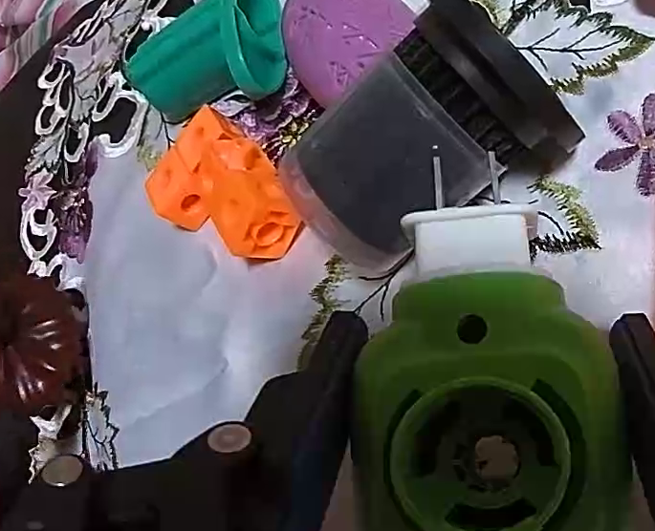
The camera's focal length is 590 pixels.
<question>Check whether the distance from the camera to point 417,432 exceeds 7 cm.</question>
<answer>Yes</answer>
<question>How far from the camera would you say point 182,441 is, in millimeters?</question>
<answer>197 mm</answer>
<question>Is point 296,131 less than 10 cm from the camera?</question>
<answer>No</answer>
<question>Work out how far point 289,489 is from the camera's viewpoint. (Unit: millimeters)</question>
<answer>81 mm</answer>
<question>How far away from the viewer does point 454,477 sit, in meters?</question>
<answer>0.093 m</answer>
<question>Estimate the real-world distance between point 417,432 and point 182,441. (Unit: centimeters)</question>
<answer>12.7 cm</answer>
